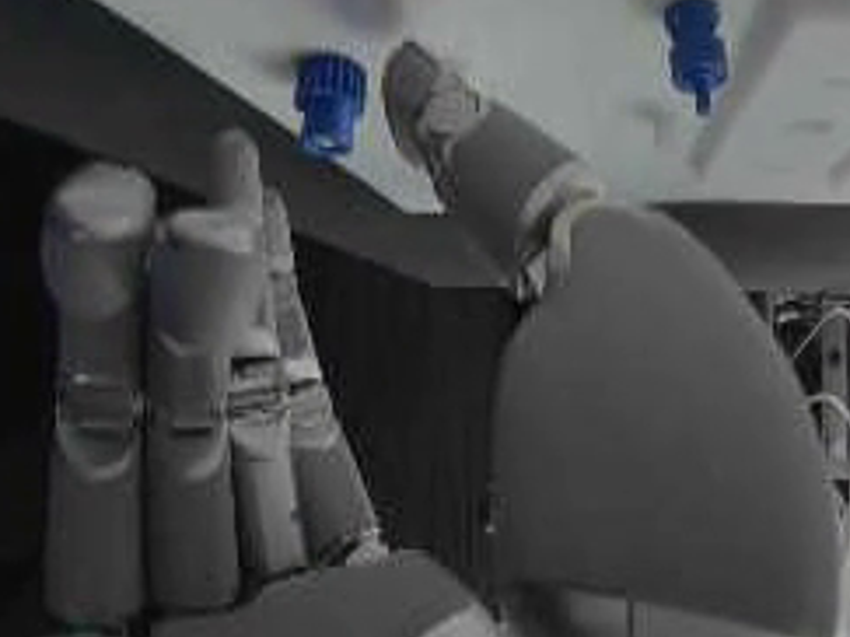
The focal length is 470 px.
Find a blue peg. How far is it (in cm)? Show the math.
Position in the image: (334, 99)
Edge pixels: (295, 105), (365, 105)
Span in pixels = 365 - 295 = 70 px
Real span ≈ 2.1 cm
Distance = focal length · real span / span in pixels = 470 · 2.1 / 70 = 14.1 cm
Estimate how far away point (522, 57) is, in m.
0.13
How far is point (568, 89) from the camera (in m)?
0.14
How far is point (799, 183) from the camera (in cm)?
17.4
